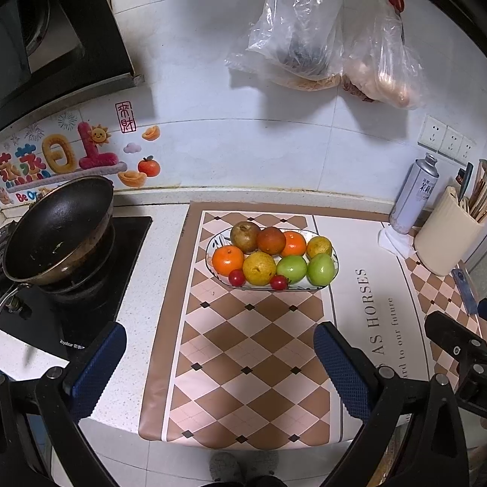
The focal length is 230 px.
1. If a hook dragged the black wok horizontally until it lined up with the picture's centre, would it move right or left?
right
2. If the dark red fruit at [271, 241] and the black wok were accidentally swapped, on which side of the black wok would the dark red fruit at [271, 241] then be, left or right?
left
